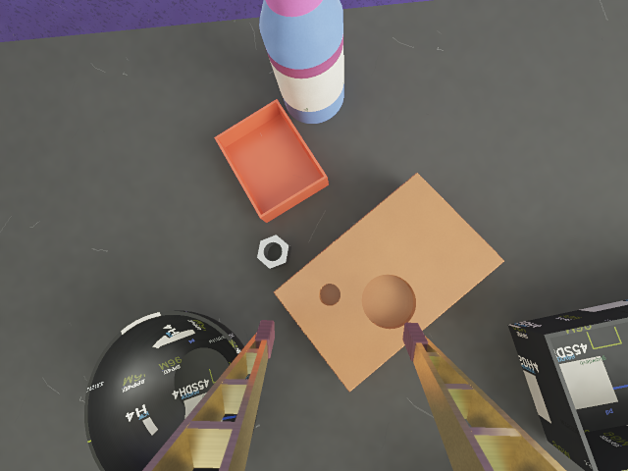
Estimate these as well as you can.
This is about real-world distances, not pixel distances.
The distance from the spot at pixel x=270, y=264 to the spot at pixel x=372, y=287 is 6.6 centimetres.
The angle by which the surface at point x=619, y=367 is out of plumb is 90 deg.
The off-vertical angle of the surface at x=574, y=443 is 0 deg.
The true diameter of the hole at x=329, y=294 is 1.3 centimetres.
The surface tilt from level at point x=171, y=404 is 36 deg.
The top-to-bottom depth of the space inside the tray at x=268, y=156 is 1.4 centimetres.
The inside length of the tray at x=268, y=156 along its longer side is 6.5 centimetres.
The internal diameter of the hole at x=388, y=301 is 3.0 centimetres.
